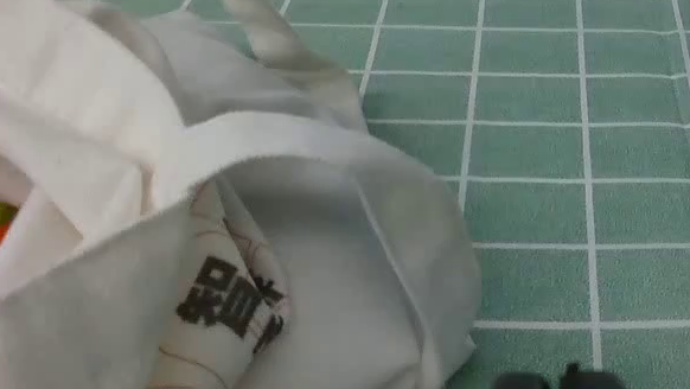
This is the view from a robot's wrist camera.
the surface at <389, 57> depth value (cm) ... 50.2
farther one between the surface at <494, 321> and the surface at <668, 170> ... surface at <668, 170>
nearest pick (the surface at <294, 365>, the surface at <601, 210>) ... surface at <294, 365>
